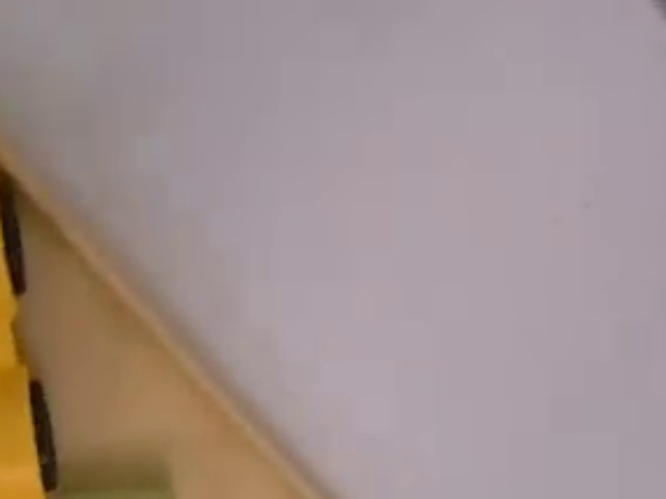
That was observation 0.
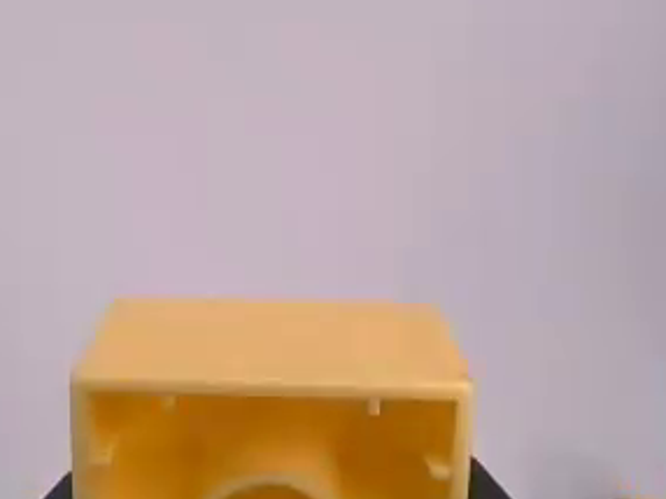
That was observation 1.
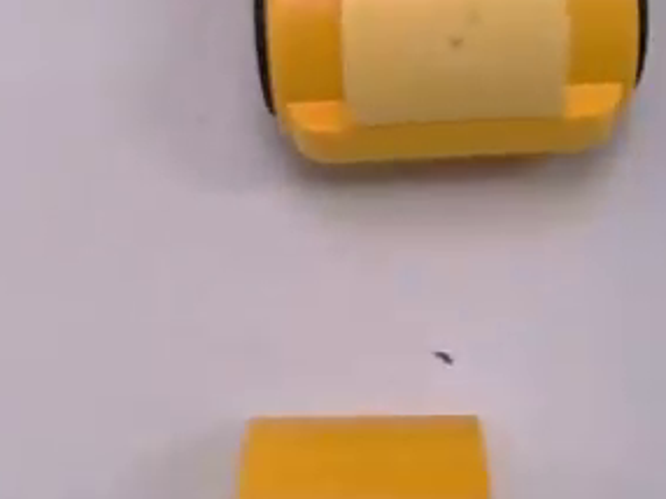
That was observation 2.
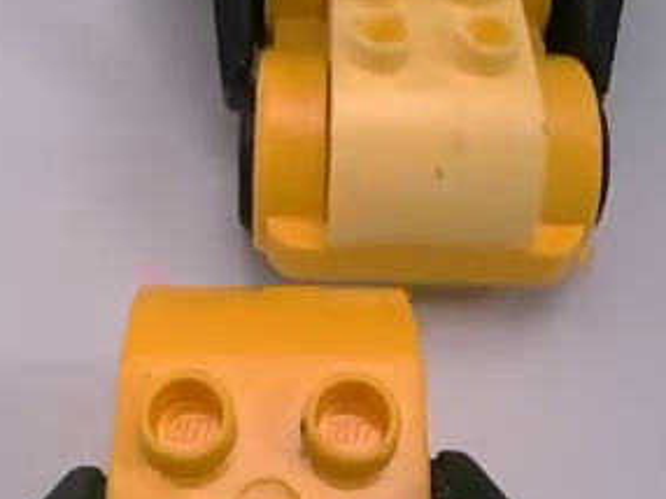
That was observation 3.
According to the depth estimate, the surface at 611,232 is 0.178 m from the camera.
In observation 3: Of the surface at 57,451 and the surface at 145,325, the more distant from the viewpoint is the surface at 57,451.
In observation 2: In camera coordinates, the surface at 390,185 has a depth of 0.157 m.
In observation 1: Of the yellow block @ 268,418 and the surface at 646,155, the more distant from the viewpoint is the surface at 646,155.
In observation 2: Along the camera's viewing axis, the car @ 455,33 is 0.129 m out.
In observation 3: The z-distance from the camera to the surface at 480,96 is 0.142 m.
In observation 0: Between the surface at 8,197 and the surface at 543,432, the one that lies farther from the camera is the surface at 543,432.
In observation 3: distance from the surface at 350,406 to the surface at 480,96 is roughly 0.065 m
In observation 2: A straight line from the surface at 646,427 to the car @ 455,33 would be 0.063 m long.
